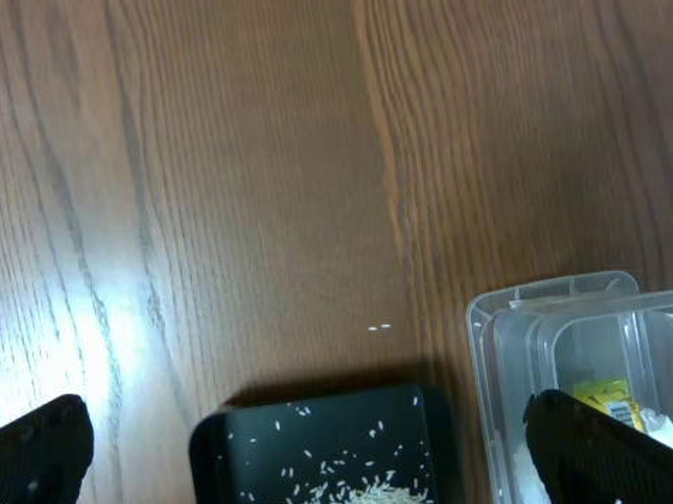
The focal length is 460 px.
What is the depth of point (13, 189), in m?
0.354
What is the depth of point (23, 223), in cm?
35.4
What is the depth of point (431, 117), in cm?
36.9
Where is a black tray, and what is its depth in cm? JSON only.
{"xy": [328, 424], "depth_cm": 36.0}
